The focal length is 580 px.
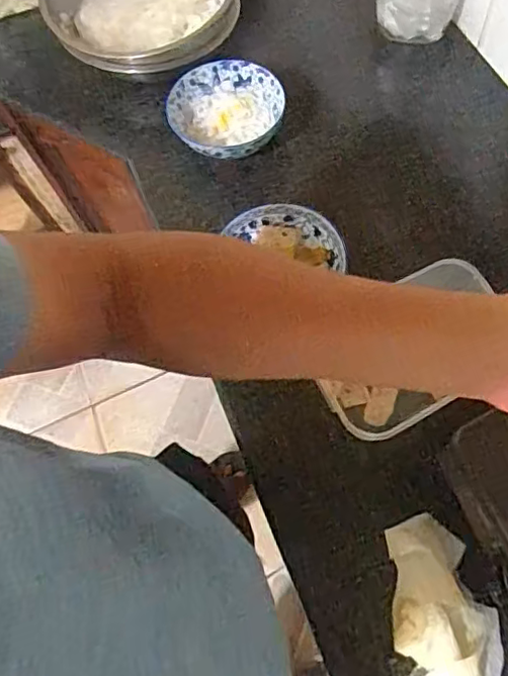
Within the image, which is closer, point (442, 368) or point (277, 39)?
point (442, 368)

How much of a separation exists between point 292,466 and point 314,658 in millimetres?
640

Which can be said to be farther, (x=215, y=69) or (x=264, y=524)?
(x=264, y=524)

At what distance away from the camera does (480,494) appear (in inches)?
26.64

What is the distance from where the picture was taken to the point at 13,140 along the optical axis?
1210mm

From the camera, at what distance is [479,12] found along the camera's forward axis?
2.794 ft

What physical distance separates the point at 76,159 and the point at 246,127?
37.8cm

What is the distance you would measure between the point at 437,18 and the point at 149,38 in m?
0.49

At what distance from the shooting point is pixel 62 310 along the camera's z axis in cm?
35.8

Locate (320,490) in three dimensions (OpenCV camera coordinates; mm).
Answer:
(86, 170, 743)

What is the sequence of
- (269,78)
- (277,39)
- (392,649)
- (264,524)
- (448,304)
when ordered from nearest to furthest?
1. (448,304)
2. (392,649)
3. (269,78)
4. (277,39)
5. (264,524)

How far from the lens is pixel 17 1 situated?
1.00 meters

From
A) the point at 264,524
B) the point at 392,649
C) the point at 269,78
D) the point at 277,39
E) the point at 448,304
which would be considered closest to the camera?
the point at 448,304

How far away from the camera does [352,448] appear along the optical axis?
737mm

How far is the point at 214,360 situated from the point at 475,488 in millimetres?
443

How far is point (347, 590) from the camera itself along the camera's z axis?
0.71m

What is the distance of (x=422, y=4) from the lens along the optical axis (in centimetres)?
86.3

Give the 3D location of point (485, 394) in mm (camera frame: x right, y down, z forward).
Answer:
(135, 31, 335)

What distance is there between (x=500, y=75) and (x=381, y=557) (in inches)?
29.85

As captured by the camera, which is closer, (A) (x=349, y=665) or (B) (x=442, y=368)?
(B) (x=442, y=368)

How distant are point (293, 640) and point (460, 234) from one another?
0.80 metres

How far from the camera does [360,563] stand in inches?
28.03

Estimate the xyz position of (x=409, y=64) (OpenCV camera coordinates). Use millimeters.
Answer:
(286, -510, 974)
